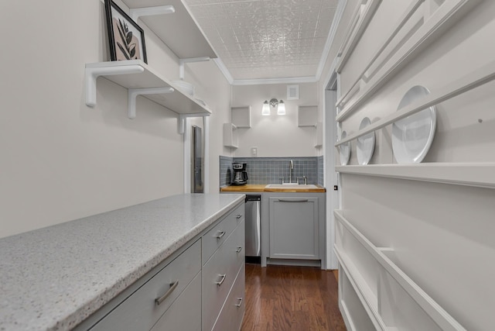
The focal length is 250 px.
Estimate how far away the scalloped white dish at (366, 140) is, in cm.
124.7
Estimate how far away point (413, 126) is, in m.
0.79
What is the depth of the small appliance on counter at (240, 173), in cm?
353.7
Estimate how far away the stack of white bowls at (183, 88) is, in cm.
152.7
